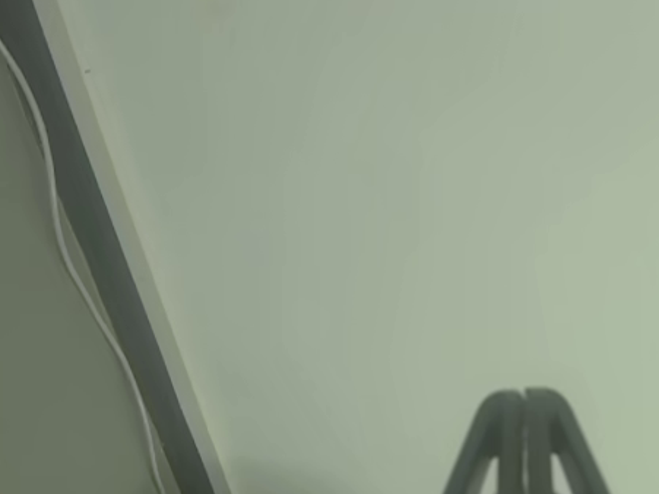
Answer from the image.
Q: Guess how far the point at 440,130 is from the lens.
1. 38.3cm
2. 135.4cm
3. 72.0cm
4. 254.5cm
A: 3
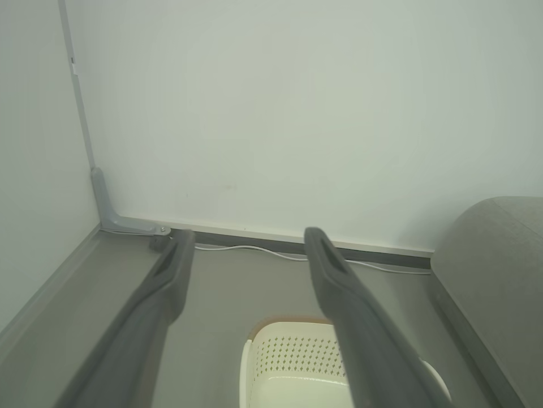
Q: Guess how far the point at 135,328 is from the lens.
1. 3.1cm
2. 6.6cm
A: 2
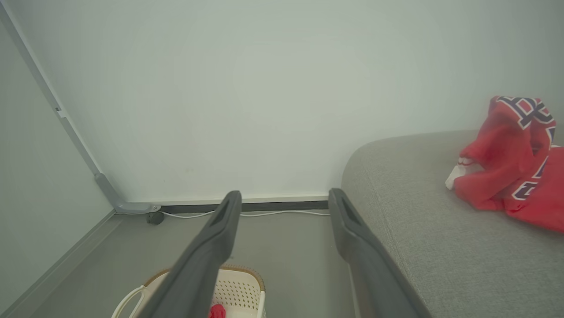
Q: Guess how far the point at 181,188 is from the lens.
1. 92.7cm
2. 165.8cm
3. 296.7cm
A: 1
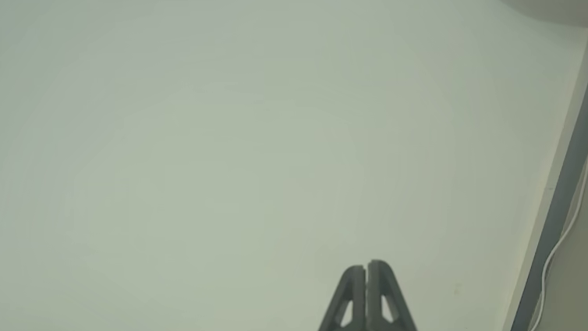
Q: Guess how far the point at 221,251 is from the lens.
1. 81.8cm
2. 39.8cm
A: 1
